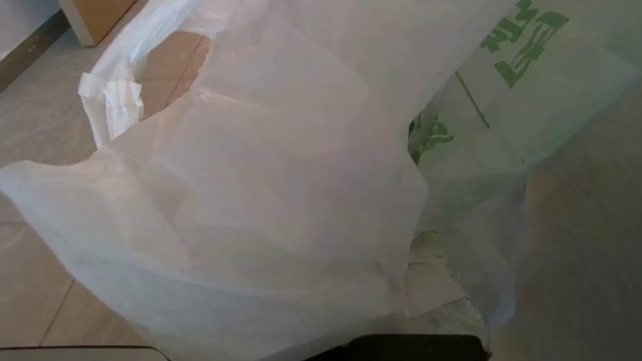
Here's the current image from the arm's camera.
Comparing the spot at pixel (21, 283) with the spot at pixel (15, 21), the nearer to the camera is the spot at pixel (21, 283).
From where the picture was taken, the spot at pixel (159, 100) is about 1.2 meters away.
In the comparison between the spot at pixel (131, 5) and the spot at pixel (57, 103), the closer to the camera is the spot at pixel (57, 103).
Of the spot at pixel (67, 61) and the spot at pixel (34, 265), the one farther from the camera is the spot at pixel (67, 61).
